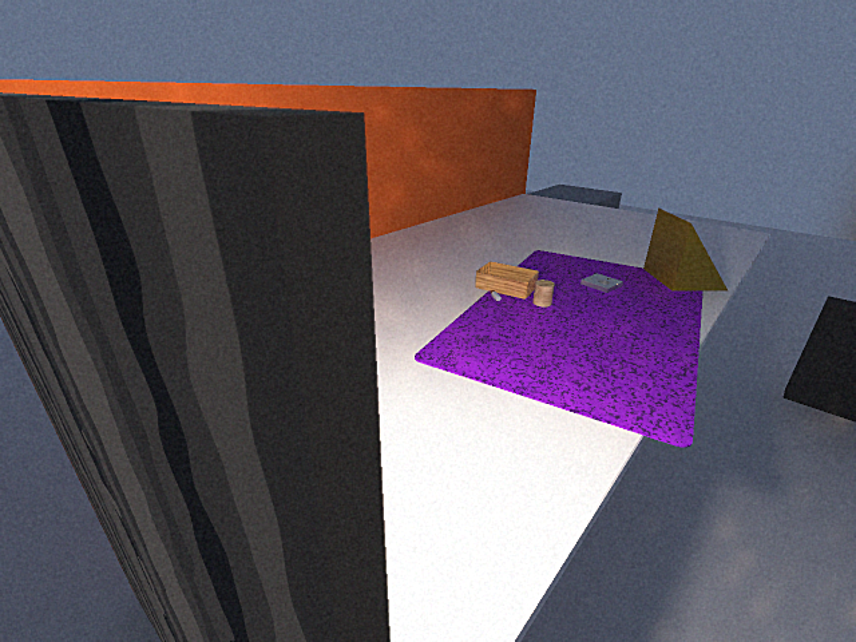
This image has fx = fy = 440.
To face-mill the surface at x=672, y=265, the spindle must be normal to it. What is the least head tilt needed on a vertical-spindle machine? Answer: 89°
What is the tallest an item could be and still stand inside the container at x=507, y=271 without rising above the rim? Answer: 4 centimeters
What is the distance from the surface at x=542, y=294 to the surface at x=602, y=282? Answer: 21 centimeters
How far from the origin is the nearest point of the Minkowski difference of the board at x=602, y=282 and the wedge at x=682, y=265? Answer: 10 centimeters
